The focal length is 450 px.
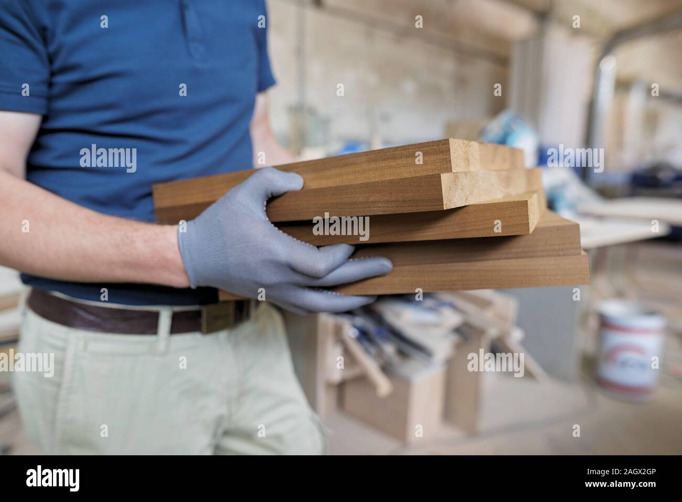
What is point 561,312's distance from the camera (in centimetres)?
225

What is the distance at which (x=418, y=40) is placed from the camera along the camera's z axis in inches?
165

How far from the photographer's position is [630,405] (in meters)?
2.10

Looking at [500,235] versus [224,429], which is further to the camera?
[224,429]

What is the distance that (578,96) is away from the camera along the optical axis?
5379 millimetres

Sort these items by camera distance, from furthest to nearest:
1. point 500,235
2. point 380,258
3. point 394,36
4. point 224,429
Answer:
point 394,36 > point 224,429 > point 380,258 > point 500,235

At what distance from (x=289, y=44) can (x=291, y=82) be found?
26cm

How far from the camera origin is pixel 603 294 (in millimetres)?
3393

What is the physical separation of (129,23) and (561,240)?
0.70 metres

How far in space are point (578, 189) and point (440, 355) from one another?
6.50 ft

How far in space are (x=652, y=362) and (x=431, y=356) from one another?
1.19 m

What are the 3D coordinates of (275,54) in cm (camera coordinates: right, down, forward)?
(-46, -139, 317)

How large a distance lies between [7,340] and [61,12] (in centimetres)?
118

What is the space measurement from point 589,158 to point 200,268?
15.8 feet

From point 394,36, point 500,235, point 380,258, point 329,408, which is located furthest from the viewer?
point 394,36

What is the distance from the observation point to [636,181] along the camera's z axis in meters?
6.30

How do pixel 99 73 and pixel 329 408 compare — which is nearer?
pixel 99 73

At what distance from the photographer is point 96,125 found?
2.29 feet

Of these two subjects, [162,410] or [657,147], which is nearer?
[162,410]

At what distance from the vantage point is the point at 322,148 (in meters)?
2.47

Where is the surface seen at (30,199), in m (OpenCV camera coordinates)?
(-0.42, -0.07, 0.61)

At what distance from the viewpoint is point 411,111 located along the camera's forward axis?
13.8ft

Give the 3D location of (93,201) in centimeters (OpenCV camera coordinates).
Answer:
(-40, -8, 72)
